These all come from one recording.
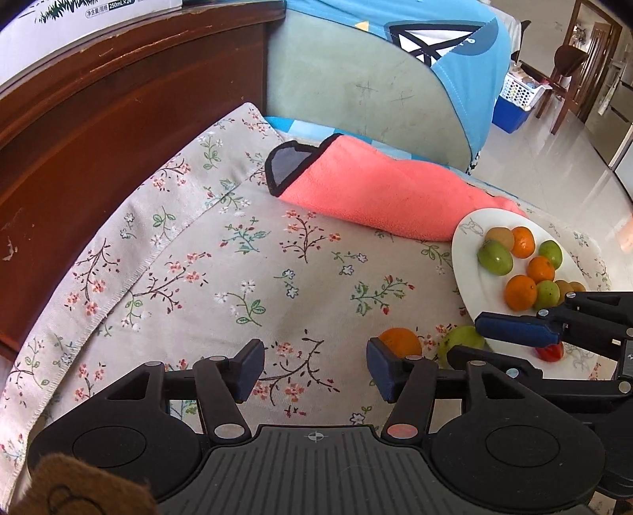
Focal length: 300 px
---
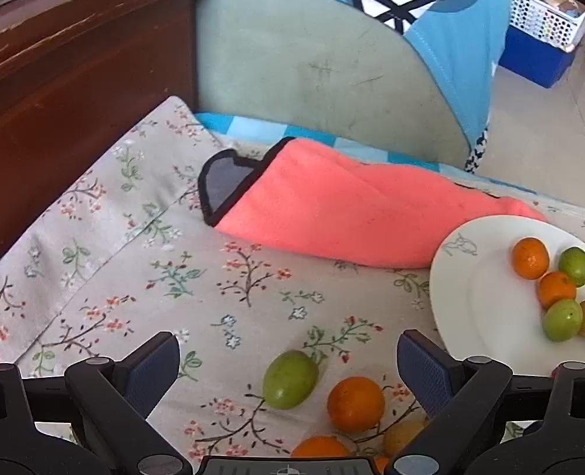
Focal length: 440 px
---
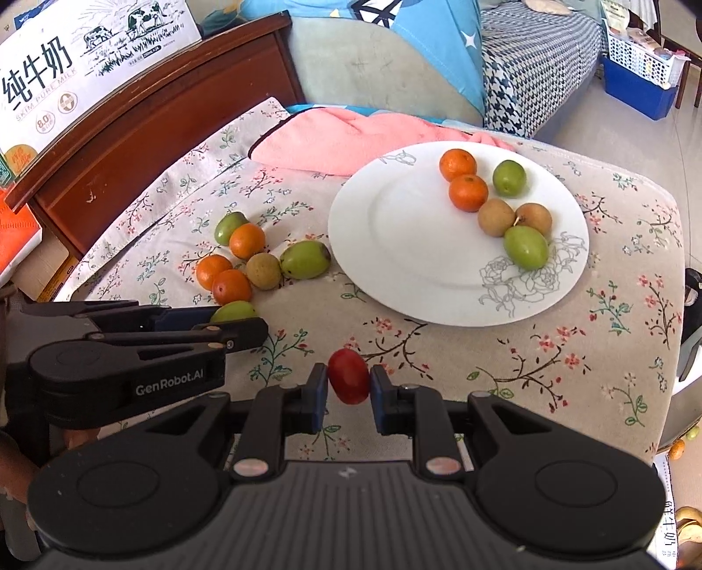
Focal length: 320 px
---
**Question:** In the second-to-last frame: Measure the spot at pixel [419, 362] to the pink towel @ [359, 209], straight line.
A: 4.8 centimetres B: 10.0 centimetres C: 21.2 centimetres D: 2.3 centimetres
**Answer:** C

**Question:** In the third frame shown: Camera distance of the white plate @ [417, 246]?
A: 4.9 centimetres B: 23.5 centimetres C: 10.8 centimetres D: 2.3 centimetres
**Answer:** B

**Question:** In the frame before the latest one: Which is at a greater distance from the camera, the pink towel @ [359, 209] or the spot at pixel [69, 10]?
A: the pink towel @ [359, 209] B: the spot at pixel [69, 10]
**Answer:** A

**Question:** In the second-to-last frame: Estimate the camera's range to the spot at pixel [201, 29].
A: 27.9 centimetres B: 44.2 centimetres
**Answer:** B

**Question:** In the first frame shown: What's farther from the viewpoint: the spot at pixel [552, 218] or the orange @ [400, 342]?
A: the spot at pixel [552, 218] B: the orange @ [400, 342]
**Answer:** A

